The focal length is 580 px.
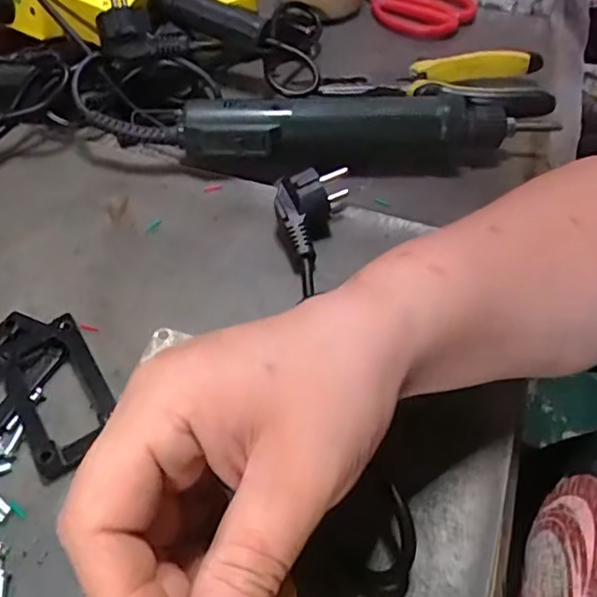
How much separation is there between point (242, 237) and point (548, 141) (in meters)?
0.238

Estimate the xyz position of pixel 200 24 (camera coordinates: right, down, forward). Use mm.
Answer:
(-74, -207, 440)

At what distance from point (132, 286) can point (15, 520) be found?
0.131m

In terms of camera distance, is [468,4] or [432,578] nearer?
[432,578]

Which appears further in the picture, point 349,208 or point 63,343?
point 349,208

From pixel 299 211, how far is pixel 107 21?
0.595ft

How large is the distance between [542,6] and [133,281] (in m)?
0.545

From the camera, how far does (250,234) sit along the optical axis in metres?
0.358

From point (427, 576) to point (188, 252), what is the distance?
21.4cm

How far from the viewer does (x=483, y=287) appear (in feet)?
0.696

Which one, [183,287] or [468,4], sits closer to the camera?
[183,287]

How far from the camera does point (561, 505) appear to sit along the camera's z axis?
244 millimetres

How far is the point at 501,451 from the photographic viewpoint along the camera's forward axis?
0.263 metres

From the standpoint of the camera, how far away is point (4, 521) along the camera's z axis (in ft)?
0.795

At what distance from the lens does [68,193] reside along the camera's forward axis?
379 mm

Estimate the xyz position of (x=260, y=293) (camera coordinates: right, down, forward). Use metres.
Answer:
(-0.021, -0.003, 0.323)

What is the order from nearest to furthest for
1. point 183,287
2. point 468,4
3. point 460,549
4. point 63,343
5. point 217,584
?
1. point 217,584
2. point 460,549
3. point 63,343
4. point 183,287
5. point 468,4

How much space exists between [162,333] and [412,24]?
0.406 m

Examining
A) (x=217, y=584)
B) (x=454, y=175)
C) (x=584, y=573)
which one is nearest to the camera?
(x=217, y=584)

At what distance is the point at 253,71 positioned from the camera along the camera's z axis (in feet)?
1.593

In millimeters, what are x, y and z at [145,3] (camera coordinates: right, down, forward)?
(-112, -215, 426)

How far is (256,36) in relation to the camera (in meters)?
0.437

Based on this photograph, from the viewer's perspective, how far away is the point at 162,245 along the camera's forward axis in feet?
1.147
